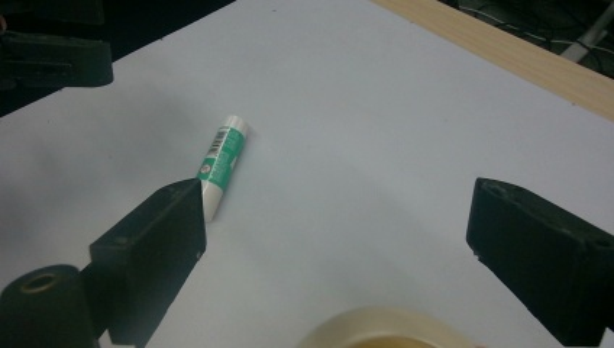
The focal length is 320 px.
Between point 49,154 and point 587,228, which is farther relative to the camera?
point 49,154

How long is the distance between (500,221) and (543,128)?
0.946 feet

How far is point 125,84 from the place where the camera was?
0.348 m

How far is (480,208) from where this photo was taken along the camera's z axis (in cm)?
8.7

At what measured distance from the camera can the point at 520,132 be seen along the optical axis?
0.298 m

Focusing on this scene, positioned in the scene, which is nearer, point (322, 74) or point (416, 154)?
point (416, 154)

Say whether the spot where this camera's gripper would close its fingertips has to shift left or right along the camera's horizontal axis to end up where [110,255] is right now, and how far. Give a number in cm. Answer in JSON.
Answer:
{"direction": "left", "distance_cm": 4.5}

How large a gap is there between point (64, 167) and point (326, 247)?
0.833ft

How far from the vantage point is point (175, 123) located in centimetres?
31.7

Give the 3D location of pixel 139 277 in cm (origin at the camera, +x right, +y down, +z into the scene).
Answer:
(-3.3, 2.1, 6.2)

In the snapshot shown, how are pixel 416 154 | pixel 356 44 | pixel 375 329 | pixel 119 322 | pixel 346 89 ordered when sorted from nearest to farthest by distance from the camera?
pixel 119 322 → pixel 375 329 → pixel 416 154 → pixel 346 89 → pixel 356 44

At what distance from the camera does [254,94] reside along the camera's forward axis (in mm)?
336

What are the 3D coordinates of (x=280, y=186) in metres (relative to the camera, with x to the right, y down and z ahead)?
(-0.023, 0.011, 0.276)

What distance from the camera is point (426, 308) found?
22.0 cm

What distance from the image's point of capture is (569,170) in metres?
0.274

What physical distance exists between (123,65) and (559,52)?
5.230 ft

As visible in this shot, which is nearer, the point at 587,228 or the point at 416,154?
the point at 587,228

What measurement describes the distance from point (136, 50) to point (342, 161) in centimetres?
29.2

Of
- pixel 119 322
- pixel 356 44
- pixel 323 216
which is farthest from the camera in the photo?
pixel 356 44

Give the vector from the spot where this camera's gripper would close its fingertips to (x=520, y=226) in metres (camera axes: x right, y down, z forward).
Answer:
(0.042, 0.006, -0.039)

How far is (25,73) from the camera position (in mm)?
152

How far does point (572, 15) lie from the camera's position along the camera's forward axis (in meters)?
1.399

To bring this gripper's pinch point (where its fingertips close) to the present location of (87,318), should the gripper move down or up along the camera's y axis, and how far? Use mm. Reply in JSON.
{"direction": "down", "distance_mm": 18}

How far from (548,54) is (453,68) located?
143 millimetres

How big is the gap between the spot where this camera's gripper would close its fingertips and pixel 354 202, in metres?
0.157

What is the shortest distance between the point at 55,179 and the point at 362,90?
0.307 m

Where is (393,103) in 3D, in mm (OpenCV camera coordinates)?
(89, -72, 323)
